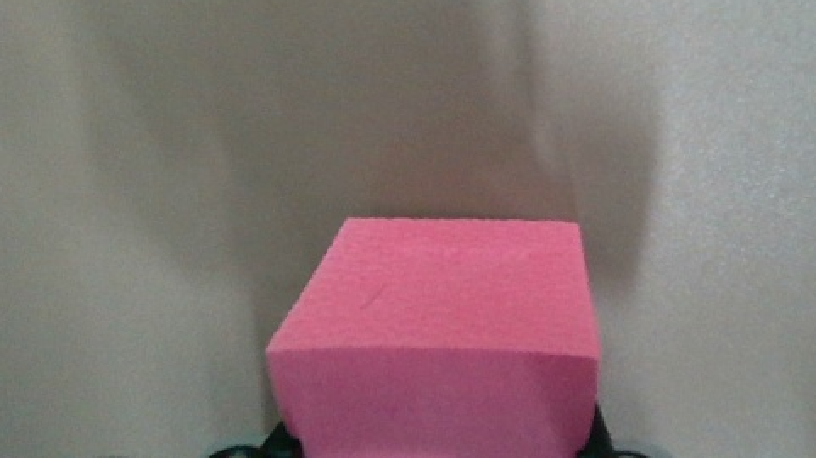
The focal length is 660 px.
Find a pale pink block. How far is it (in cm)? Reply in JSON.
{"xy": [433, 357], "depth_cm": 11.7}
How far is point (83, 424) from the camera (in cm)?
20.5
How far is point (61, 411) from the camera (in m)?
0.204
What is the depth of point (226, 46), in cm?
16.5
